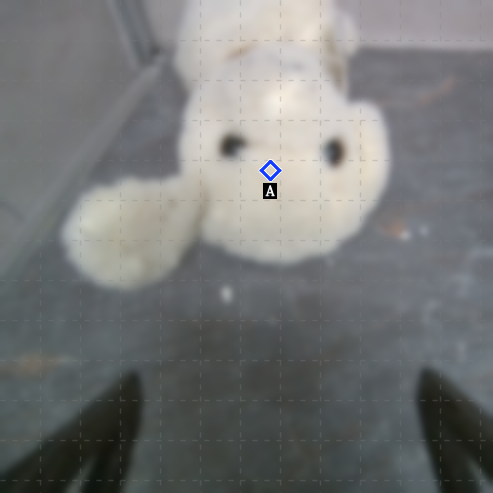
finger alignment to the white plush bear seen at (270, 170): 0.4 cm to the left, 5.4 cm up
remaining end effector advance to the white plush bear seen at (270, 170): 7.5 cm
